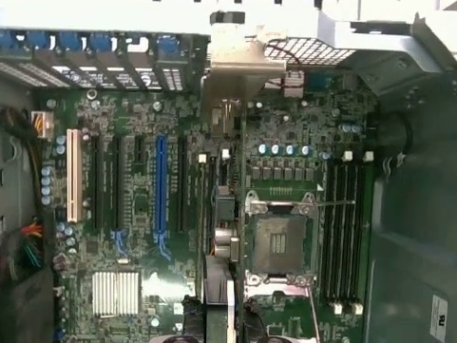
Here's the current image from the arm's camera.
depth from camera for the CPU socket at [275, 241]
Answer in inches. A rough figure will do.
14 inches.

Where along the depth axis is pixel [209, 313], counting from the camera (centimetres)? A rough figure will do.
13 centimetres.

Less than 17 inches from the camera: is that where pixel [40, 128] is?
Yes.

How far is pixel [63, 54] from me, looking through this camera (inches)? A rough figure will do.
10 inches.

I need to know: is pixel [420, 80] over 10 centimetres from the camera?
Yes.

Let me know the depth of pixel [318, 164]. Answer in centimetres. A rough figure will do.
37 centimetres.

